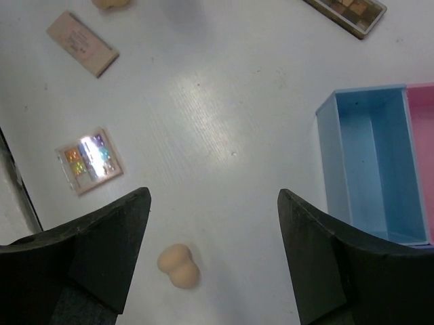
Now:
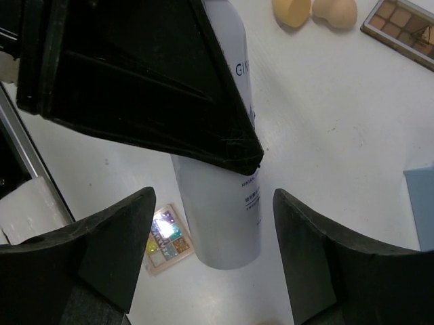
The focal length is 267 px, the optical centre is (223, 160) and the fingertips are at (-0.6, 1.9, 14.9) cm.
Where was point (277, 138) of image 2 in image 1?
[207, 75]
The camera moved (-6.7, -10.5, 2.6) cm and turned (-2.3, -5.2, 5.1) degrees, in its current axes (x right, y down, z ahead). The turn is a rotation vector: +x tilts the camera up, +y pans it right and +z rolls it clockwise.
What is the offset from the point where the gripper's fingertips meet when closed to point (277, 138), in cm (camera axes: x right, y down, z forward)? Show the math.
Match in image 1: (207, 75)
Lens distortion: small
With the camera's turn undone = (207, 75) rotated by (2.3, 5.2, -5.1) degrees = (223, 64)
Shift in y = 64 − 138 = -74 px
Pixels from centre = 64 − 160 = -96 px
Depth = (focal length × move down − pixels from centre × move ahead) ÷ shift = (267 × (-10.5) − (-96) × 2.6) ÷ (-74) = (-2803.5 − (-249.6)) ÷ (-74) = -2553.9 ÷ (-74) = 34.5 cm
Right of the camera = (x − centre x) × depth ÷ focal length = (277 − 223) × 34.5 ÷ 267 = 7.0 cm
Down from the camera = (y − centre y) × depth ÷ focal length = (138 − 160) × 34.5 ÷ 267 = -2.8 cm
Offset = (right, down, depth) − fingertips = (7.0, -2.8, 34.5) − (-0.6, 1.9, 14.9) = (7.6, -4.7, 19.6) cm
If I closed now, would that point be between the fingertips? no
